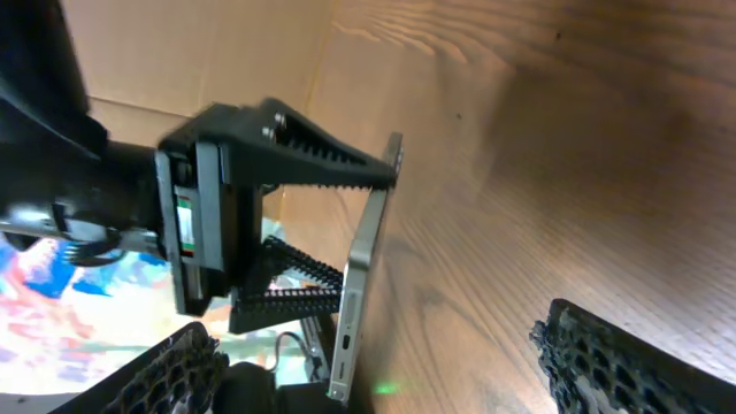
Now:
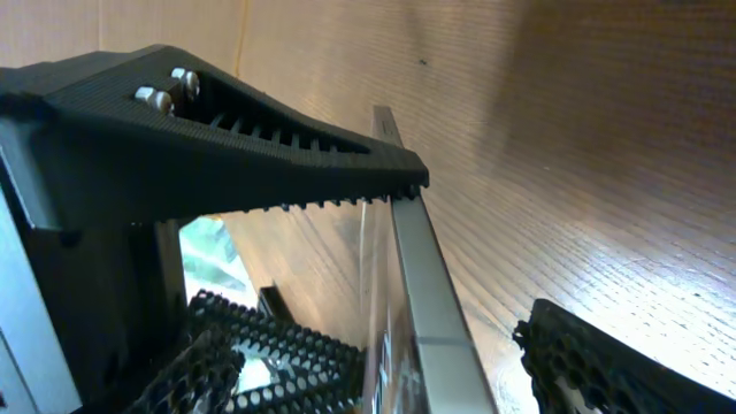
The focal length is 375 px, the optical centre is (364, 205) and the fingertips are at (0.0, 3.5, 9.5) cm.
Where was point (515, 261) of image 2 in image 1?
[507, 285]
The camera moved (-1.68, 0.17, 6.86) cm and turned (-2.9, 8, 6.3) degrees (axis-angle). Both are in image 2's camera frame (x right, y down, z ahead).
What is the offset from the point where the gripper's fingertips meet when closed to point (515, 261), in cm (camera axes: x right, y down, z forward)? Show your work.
In image 1: (507, 285)
Lens distortion: small
With the camera's turn undone = (507, 285) rotated by (2.9, -8, -6.3) degrees = (455, 250)
Parallax in x = 455 - 515 = -60 px
Pixels from centre = 455 - 364 = 91 px
Depth = (focal length * move right - pixels from centre * move ahead) / parallax = (375 * (-1.68) - 91 * 6.86) / (-60) = (-630 - 624.26) / (-60) = -1254.26 / (-60) = 20.9 cm
Right of the camera = (x - centre x) * depth / focal length = (515 - 364) * 20.9 / 375 = 8.4 cm
Down from the camera = (y - centre y) * depth / focal length = (261 - 205) * 20.9 / 375 = 3.1 cm
From the fingertips = (right, down, depth) - fingertips = (8.4, 3.1, 20.9) - (0.0, 3.5, 9.5) = (8.4, -0.4, 11.4) cm
Between the fingers? no
